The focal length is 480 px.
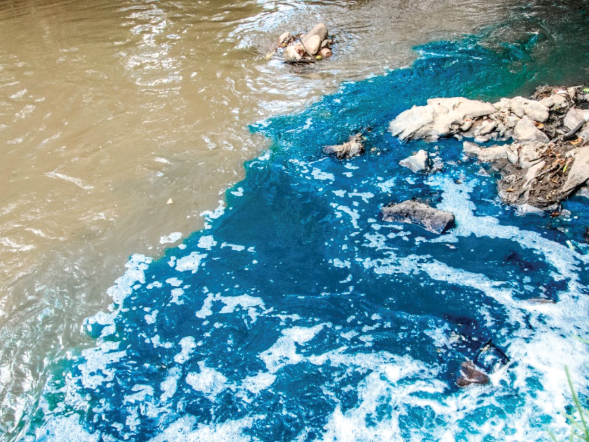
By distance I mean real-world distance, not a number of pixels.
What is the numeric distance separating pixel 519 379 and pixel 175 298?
2779mm

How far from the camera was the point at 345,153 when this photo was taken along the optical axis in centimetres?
553

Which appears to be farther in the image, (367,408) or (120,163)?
(120,163)

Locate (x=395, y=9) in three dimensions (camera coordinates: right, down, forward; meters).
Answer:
(2.04, -4.22, 9.57)

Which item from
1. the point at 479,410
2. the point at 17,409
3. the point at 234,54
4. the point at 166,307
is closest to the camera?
the point at 479,410

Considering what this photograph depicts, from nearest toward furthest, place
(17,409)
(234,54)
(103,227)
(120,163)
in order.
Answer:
(17,409) → (103,227) → (120,163) → (234,54)

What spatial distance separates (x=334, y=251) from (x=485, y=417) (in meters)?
1.93

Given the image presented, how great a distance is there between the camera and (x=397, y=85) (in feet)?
22.6

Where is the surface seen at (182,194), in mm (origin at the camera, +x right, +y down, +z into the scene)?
(-1212, -286, 5368)

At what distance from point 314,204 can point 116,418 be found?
2.63 metres

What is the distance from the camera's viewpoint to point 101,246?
15.7ft

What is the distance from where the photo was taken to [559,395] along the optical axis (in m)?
2.90

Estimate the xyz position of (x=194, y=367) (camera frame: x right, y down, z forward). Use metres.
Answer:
(-0.73, 1.09, 3.57)

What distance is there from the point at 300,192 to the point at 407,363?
2.37 meters

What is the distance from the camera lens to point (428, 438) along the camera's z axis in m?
2.84

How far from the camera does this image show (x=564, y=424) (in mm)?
2726

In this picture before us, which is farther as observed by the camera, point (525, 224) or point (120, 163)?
point (120, 163)

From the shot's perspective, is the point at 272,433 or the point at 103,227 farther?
the point at 103,227

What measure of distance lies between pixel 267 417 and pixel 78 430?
1277mm

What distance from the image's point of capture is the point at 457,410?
2955mm

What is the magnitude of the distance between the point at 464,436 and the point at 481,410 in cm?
21

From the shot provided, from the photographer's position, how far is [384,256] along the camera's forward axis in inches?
166

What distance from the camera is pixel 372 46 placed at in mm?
8147
